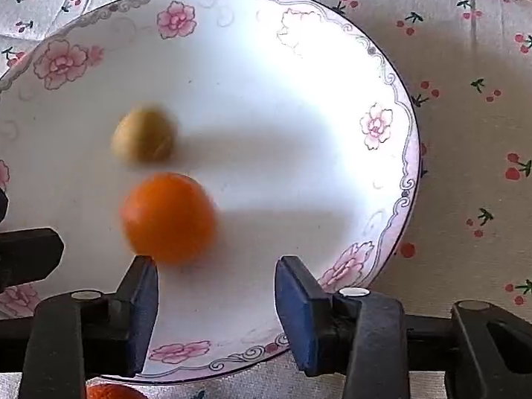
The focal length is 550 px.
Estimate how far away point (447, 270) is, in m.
0.185
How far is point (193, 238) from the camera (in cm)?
19.3
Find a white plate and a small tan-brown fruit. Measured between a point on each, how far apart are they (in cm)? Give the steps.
White plate: pixel (289, 59), depth ≈ 24.4 cm
Small tan-brown fruit: pixel (143, 135), depth ≈ 22.7 cm
Difference across the image ≈ 7.1 cm
Depth difference = 24.4 - 22.7 = 1.7 cm
Distance = sqrt(difference across the image^2 + depth difference^2) = sqrt(7.1^2 + 1.7^2) = 7.3 cm
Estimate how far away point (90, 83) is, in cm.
25.8
